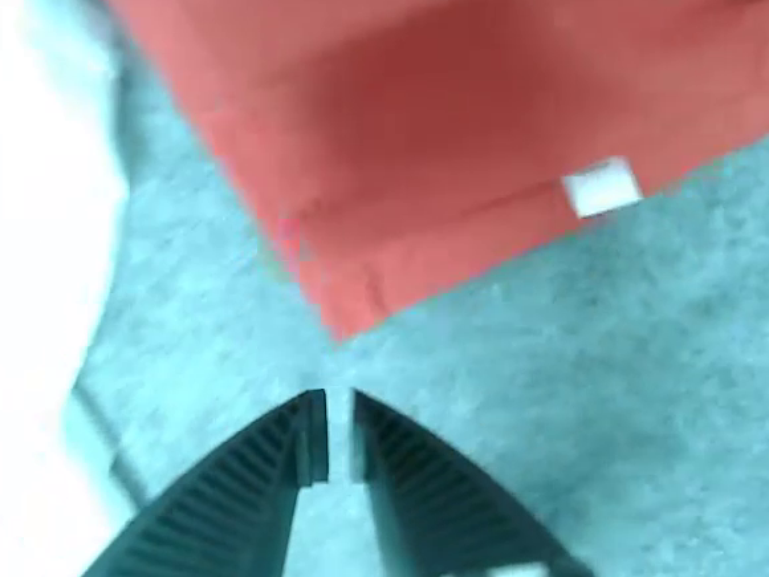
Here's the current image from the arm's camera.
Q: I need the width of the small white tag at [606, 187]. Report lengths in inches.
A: 0.7
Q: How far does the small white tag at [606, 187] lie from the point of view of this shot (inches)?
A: 7.0
